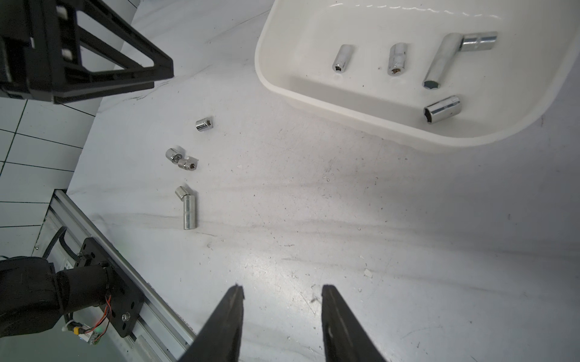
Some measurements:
Operator question: how far should I jog the arm left/right and up/down to center on the small chrome socket at (347, 49)? Roughly is fine. Write numbers in words.
Right seventy-eight millimetres and up one hundred twelve millimetres
Please tell me the depth of the small chrome socket at (347, 49) as seen from the camera. Roughly is fine. Write numbers in words.
Two hundred fifty-four millimetres
